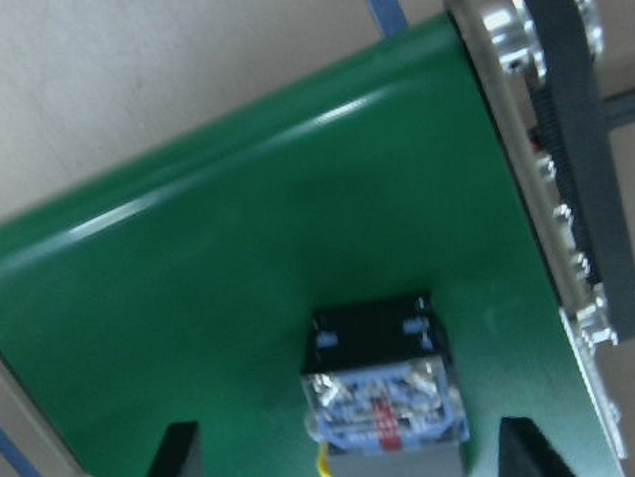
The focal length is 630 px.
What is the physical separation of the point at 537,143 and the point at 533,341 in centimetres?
5.1

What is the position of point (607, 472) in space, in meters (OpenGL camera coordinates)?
(0.082, -0.067, -0.184)

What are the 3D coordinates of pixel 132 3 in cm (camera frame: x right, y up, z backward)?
(-6.2, 7.9, -20.7)

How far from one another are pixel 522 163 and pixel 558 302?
1.54 inches

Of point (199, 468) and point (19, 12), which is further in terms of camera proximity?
point (19, 12)

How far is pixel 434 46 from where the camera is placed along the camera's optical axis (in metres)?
0.140

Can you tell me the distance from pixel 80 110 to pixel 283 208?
0.109m

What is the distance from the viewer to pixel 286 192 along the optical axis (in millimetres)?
155

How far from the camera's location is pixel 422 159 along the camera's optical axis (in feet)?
0.490

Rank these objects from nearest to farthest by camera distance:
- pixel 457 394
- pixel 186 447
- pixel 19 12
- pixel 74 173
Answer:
pixel 186 447 < pixel 457 394 < pixel 19 12 < pixel 74 173

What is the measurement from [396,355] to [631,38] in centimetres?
13.2

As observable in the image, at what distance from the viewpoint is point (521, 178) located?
149 mm

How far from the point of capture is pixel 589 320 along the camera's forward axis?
0.195 metres

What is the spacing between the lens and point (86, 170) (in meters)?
0.233

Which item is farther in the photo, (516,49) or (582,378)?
(582,378)

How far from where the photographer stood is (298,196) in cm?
15.5

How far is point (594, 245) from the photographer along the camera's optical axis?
174mm

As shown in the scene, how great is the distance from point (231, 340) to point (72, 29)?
0.123 meters

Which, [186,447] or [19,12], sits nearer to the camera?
[186,447]

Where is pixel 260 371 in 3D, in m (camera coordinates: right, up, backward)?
(-0.016, -0.037, -0.176)

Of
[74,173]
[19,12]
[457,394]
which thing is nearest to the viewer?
[457,394]

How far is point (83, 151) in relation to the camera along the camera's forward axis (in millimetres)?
231

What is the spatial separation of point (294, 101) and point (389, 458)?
9.3cm
